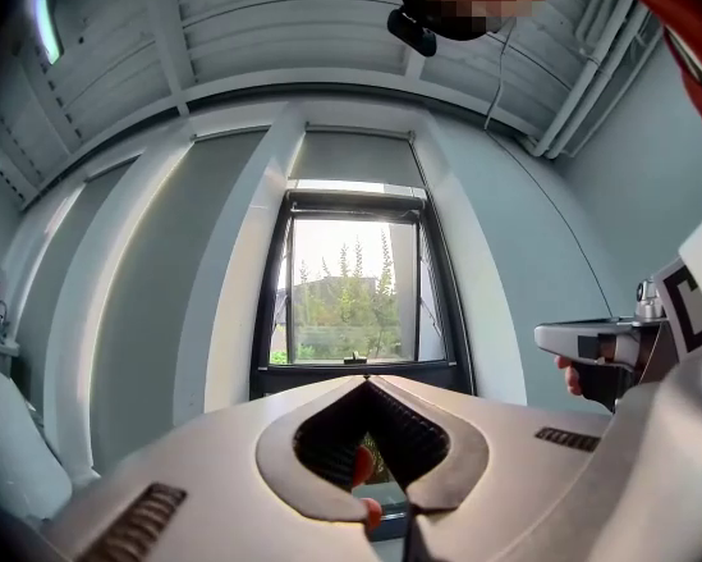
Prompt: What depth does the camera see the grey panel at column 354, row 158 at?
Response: 1024 mm

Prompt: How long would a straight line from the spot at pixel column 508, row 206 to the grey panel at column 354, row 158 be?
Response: 855 mm

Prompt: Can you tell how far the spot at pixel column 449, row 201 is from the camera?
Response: 760 mm

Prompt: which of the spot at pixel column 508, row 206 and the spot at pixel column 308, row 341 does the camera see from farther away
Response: the spot at pixel column 308, row 341

